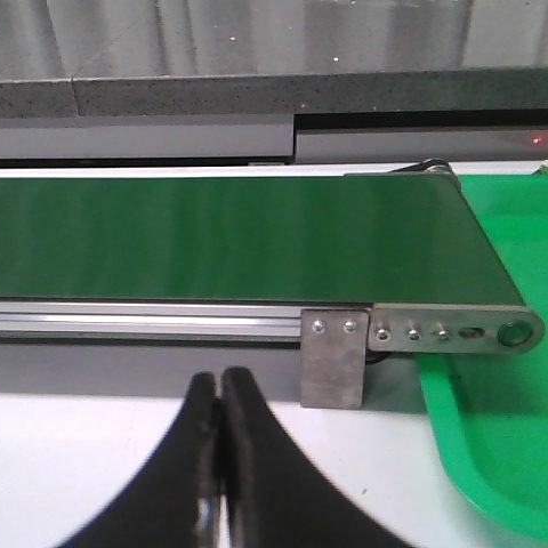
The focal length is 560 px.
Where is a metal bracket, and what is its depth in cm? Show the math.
Position in the image: (332, 333)
Opposite edges: (301, 359), (364, 359)
Size in pixels = 364 - 301 = 63 px
Physical size: about 3.3 cm
Distance from the camera = focal length * physical size / size in pixels = 560 * 3.3 / 63 = 29.3 cm
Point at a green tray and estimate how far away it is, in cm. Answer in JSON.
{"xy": [508, 417], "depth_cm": 29.9}
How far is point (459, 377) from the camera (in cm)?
32.6
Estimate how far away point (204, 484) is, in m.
0.074
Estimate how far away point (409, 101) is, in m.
0.543
